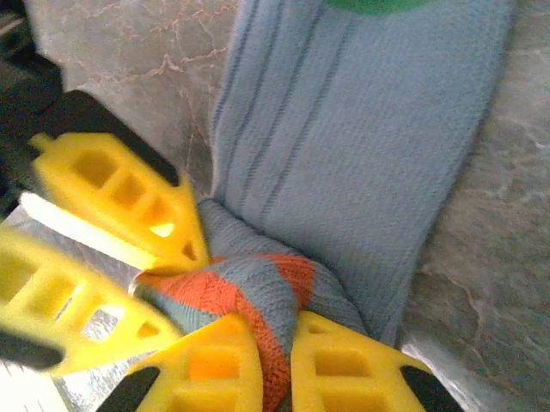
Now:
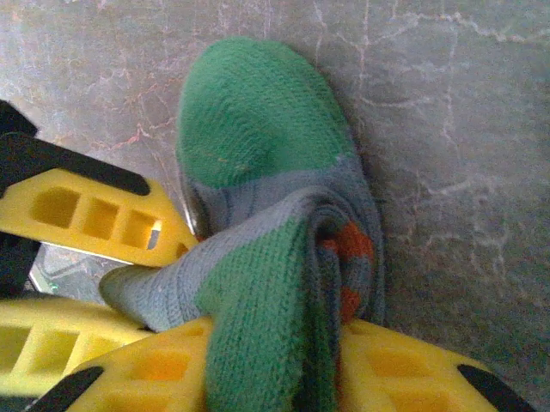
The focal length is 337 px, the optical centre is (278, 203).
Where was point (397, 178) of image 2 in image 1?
[500, 131]
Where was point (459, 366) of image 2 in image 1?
on the gripper
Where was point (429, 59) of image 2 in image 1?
out of view
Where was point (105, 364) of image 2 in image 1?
on the gripper
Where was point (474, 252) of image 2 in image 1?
out of view
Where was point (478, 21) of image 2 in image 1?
out of view
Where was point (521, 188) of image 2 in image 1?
out of view
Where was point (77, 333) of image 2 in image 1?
moved
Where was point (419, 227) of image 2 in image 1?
[517, 184]
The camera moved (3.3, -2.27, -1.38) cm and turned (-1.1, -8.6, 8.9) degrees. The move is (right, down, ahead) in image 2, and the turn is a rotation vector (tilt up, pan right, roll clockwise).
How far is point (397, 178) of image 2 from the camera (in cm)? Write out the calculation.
Same point in image 1: (500, 131)
Lens distortion: small
Without the rotation = (500, 131) rotated by (1.1, 8.6, -8.9) degrees = (566, 73)
Disparity in x = 566 - 397 = 169 px
Pixels from centre = 566 - 278 = 288 px
Depth = (focal length · move right - pixels from centre · move ahead) / disparity = (337 · 3.3 - 288 · (-1.38)) / 169 = (1112.1 - (-397.44)) / 169 = 1509.54 / 169 = 8.9 cm
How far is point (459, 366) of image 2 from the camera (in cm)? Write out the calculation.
Same point in image 1: it moves with the camera, so can't triangulate
Depth ≈ 6.2 cm
